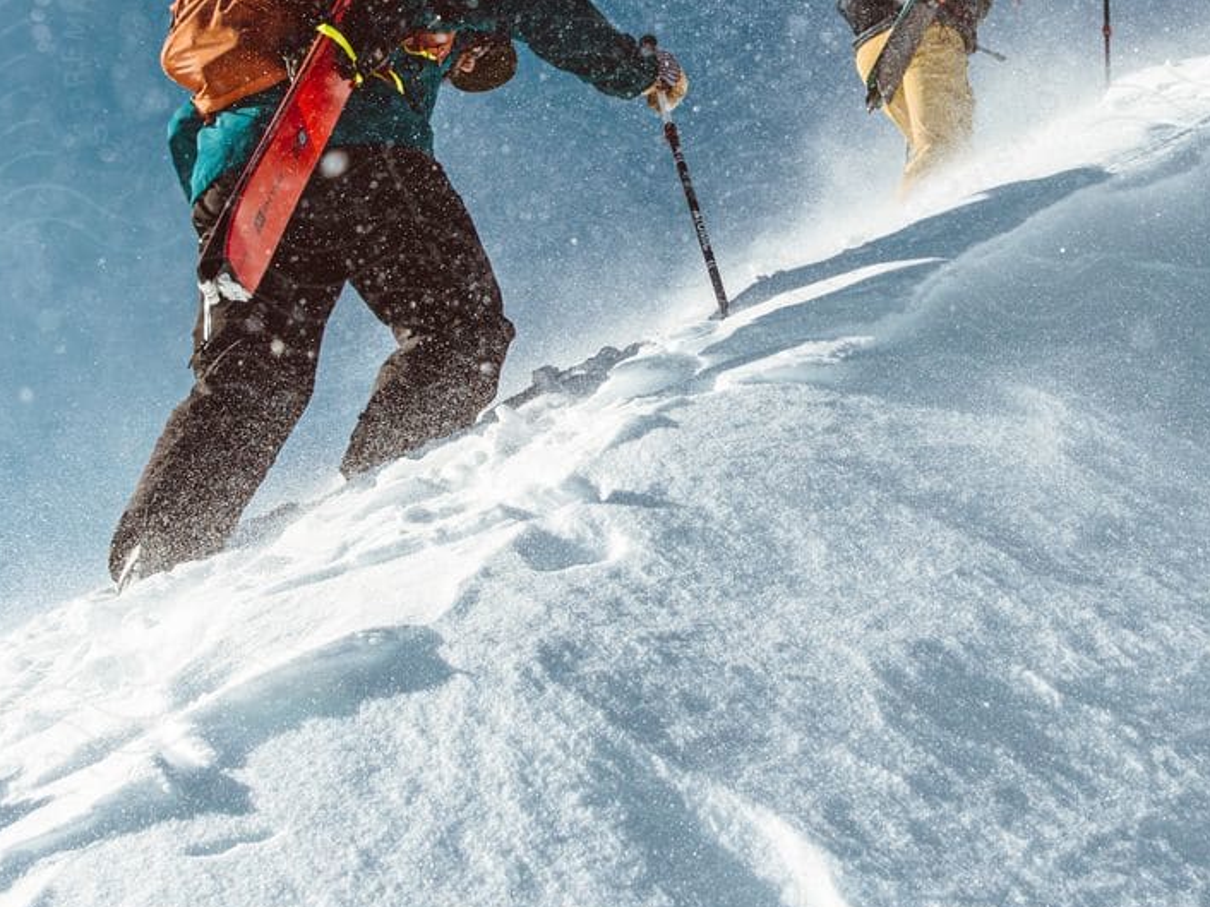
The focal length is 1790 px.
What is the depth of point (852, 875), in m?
2.134
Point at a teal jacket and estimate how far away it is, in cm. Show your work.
Location: (415, 86)
Edges: (168, 148), (587, 0)
Size in pixels = sqrt((587 - 168)^2 + (148 - 0)^2) = 444 px
True size ≈ 118.4 cm
Depth = focal length * true size / size in pixels = 1790 * 118.4 / 444 = 477.3 cm
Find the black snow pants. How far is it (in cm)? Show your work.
Location: (285, 330)
Edges: (112, 576), (461, 204)
Size in pixels = sqrt((461 - 112)^2 + (576 - 204)^2) = 510 px
True size ≈ 123.5 cm
Depth = focal length * true size / size in pixels = 1790 * 123.5 / 510 = 433.5 cm
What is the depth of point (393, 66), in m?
4.398
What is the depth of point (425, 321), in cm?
445.5
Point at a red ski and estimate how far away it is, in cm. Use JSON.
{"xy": [328, 52], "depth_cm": 423.5}
